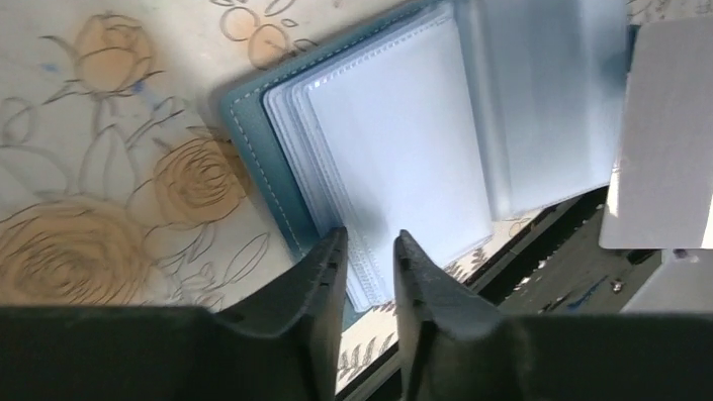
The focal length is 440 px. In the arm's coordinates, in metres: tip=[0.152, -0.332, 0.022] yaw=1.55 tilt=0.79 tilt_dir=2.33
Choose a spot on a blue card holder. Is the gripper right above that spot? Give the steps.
Blue card holder: pixel (242, 110)
Going straight down, the gripper lands at: (366, 237)
Gap right in the picture ≈ -0.036 m
Gap up in the picture ≈ 0.047 m
Picture right, in the arm's axes = (cos(yaw), sin(yaw)) = (cos(1.55), sin(1.55)) = (0.021, 1.000)
Picture up, in the arm's axes = (-sin(yaw), cos(yaw)) = (-1.000, 0.021)
Move = gap right × picture right + gap up × picture up = -0.036 × (0.021, 1.000) + 0.047 × (-1.000, 0.021) = (-0.048, -0.035) m
Target = tip + move = (0.152, -0.332) + (-0.048, -0.035) = (0.104, -0.367) m
Distance to move = √((-0.048)² + (-0.035)²) = 0.059 m
Lined up (within 0.02 m)? 0.059 ≥ 0.02, so no
